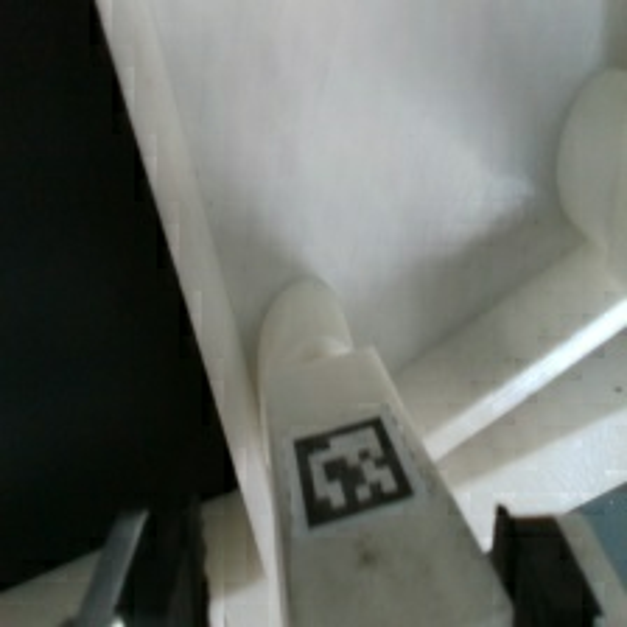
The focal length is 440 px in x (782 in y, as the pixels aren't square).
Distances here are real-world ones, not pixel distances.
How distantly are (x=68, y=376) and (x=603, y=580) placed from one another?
0.147 metres

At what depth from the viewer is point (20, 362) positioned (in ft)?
0.461

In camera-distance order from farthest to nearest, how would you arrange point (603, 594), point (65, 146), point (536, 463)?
point (536, 463) > point (65, 146) > point (603, 594)

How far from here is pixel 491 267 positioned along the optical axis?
165mm

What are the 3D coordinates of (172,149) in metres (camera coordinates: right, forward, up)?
(-0.042, 0.126, 0.026)

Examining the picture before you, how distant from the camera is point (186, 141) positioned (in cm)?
13.3

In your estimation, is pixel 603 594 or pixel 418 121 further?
pixel 418 121

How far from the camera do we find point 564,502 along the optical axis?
16.3cm

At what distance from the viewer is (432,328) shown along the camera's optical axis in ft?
0.544

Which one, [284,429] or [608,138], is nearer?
[284,429]

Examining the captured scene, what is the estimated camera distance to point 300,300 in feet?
0.476

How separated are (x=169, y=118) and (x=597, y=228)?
0.497 ft

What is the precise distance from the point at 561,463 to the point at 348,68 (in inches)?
4.26

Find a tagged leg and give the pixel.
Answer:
[351,463]

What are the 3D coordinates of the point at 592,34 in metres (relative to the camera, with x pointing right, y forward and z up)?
(0.093, 0.151, 0.052)

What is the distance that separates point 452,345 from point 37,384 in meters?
0.143

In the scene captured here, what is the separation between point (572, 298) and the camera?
0.163m

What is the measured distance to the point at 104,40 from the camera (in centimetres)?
12.4
